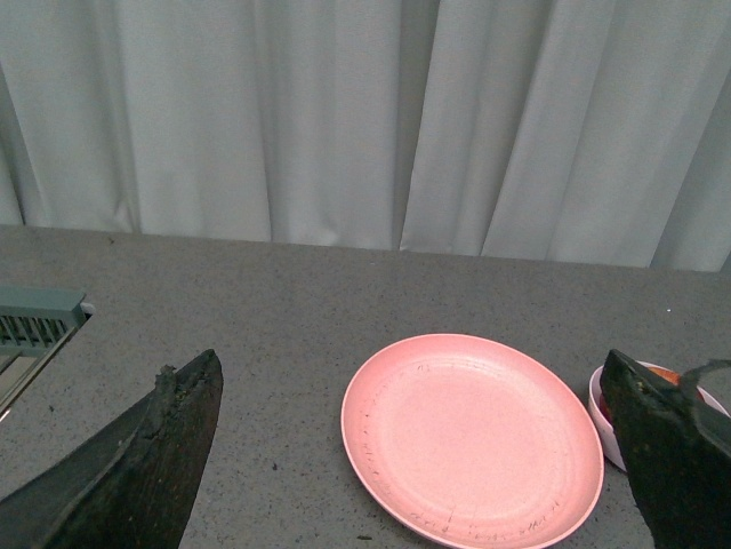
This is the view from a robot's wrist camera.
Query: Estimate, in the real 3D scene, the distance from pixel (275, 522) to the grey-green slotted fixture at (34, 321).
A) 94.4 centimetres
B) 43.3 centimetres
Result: B) 43.3 centimetres
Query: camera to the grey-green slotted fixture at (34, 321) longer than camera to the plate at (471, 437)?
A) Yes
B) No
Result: A) Yes
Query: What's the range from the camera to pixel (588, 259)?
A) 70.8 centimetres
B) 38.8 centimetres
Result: A) 70.8 centimetres
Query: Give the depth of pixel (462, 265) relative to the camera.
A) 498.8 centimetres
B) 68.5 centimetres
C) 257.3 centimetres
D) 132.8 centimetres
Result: B) 68.5 centimetres
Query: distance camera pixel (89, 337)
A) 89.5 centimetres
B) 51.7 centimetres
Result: B) 51.7 centimetres
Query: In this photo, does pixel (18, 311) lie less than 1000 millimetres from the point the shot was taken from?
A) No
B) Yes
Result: B) Yes
